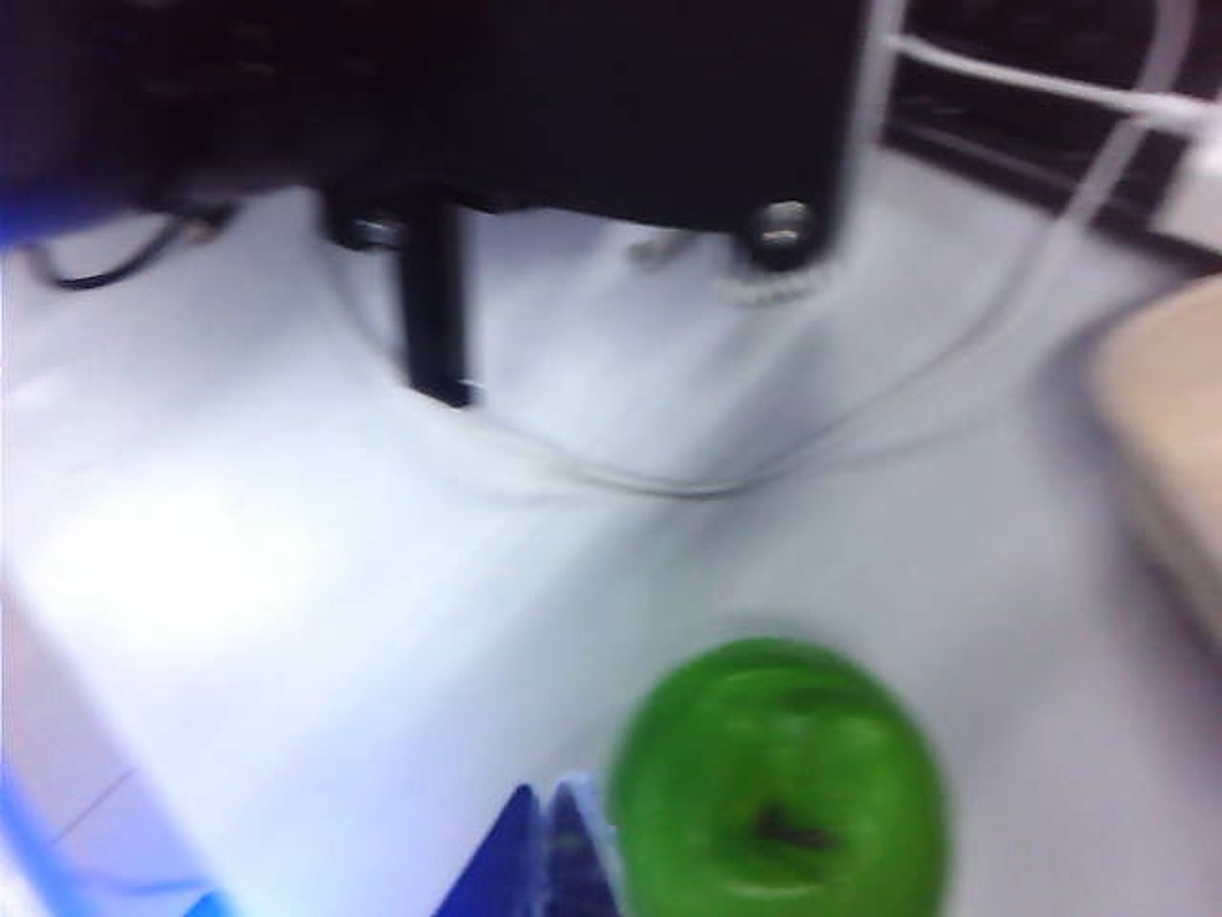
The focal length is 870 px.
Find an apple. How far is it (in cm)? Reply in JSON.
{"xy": [774, 788], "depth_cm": 18.5}
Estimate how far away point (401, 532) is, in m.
0.288
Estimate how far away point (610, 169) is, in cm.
13.9
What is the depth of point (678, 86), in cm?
12.9
